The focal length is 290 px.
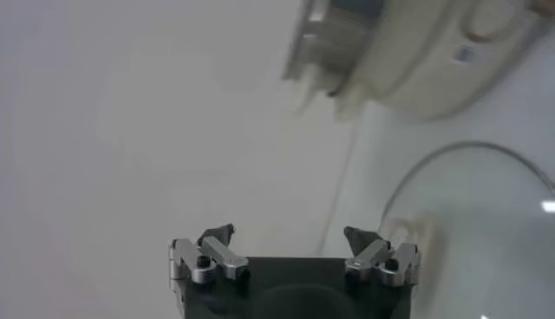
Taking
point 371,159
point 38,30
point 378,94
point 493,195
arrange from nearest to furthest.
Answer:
point 493,195 → point 378,94 → point 371,159 → point 38,30

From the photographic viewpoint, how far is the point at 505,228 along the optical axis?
243mm

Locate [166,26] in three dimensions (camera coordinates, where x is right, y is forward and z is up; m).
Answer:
(-0.275, 0.691, 0.327)

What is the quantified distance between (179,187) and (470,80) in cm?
61.7

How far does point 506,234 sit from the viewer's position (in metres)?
0.242

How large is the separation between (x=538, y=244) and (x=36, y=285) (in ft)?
3.134

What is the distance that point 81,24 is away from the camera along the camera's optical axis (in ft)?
2.245

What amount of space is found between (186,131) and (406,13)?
0.555 metres

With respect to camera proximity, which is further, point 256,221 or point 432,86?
point 256,221

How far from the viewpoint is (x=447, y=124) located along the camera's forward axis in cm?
34.0

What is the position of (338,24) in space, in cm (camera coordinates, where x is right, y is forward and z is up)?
(5.8, 27.7, 13.2)

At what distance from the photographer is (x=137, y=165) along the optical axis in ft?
2.281

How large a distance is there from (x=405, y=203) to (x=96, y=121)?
705 millimetres

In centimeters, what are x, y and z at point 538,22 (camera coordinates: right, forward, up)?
(22.4, 24.4, 11.9)

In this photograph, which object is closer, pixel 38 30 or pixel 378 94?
pixel 378 94

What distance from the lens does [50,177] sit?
0.691 metres

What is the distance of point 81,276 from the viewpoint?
2.279ft

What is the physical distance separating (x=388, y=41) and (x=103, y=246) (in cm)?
75.5

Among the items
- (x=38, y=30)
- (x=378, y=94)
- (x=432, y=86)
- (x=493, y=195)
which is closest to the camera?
(x=493, y=195)

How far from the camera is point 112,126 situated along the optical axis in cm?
69.2

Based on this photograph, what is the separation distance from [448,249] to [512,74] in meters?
0.183

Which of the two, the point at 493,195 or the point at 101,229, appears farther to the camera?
the point at 101,229

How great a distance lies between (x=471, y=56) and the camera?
0.954ft
